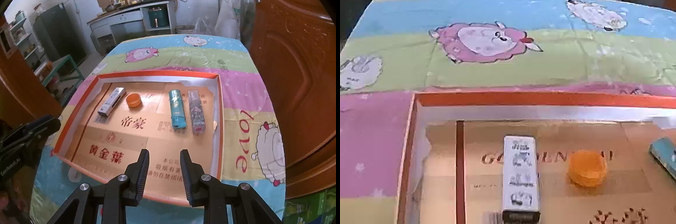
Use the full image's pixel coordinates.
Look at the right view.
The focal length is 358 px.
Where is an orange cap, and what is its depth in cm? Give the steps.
Position in the image: (588, 167)
Edge pixels: (567, 169), (607, 169)
Span in pixels = 607 - 567 = 40 px
True span ≈ 3.2 cm
Distance = focal length * true span / span in pixels = 358 * 3.2 / 40 = 28.6 cm
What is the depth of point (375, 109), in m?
0.303
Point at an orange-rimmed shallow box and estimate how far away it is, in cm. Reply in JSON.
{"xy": [408, 169], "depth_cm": 23.6}
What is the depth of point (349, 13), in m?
1.489
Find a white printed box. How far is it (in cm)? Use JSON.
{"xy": [521, 171], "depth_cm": 25.5}
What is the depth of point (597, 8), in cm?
53.8
